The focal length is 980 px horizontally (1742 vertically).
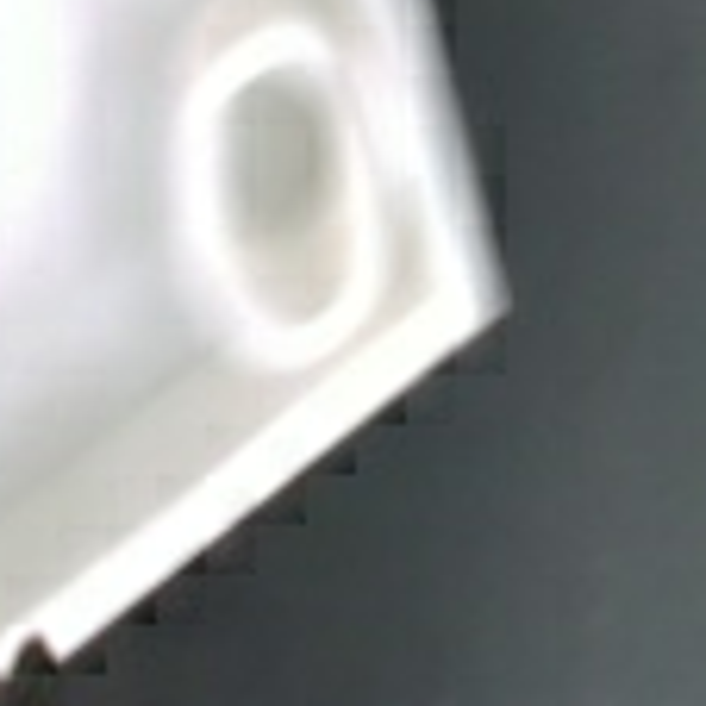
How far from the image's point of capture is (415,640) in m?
0.210

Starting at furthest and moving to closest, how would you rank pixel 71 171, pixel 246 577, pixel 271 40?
pixel 246 577
pixel 71 171
pixel 271 40

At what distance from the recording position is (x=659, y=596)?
8.56 inches

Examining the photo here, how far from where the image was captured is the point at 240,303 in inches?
6.56

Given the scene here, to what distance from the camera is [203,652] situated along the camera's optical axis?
203 millimetres

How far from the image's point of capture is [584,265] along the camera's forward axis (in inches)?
7.71

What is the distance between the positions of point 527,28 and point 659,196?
3.6 centimetres

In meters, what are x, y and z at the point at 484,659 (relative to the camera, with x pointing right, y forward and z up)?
(0.028, 0.214, -0.037)

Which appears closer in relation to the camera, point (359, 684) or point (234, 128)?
point (234, 128)

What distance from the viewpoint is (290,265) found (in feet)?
0.569

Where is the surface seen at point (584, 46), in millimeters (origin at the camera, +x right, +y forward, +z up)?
(44, 185, 33)

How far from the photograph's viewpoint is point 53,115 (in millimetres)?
173

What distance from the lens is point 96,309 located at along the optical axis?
0.183 metres

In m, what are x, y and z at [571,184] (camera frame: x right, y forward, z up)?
(0.043, 0.191, 0.019)

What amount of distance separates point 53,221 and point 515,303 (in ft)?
0.287

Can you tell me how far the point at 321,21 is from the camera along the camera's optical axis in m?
0.158

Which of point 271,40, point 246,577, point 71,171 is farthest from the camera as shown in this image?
point 246,577

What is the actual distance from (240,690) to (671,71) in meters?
0.111

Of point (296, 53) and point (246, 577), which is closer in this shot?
point (296, 53)

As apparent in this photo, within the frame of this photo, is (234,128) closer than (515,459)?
Yes

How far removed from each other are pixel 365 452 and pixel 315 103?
0.151 feet

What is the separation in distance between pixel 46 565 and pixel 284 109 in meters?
0.060

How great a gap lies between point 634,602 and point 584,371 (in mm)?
35
